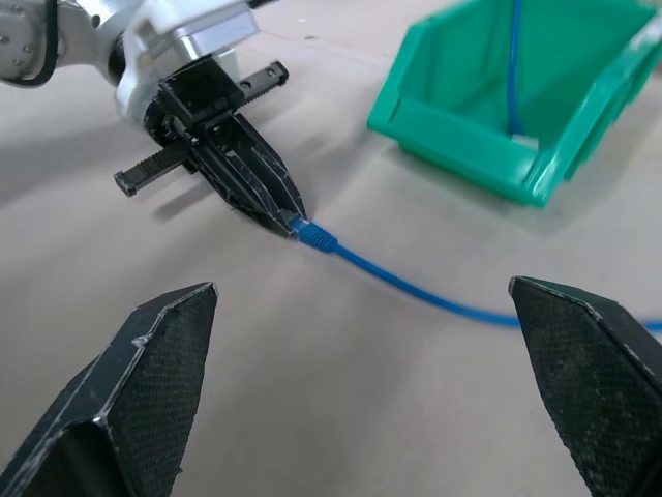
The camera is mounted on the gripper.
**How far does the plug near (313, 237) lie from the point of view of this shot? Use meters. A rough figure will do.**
0.21

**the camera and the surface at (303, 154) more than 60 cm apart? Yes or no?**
no

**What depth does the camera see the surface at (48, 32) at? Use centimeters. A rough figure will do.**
24

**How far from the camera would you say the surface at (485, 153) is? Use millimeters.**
217

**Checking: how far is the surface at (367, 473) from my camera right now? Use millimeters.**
137

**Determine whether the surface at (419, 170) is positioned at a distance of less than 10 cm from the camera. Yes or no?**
no

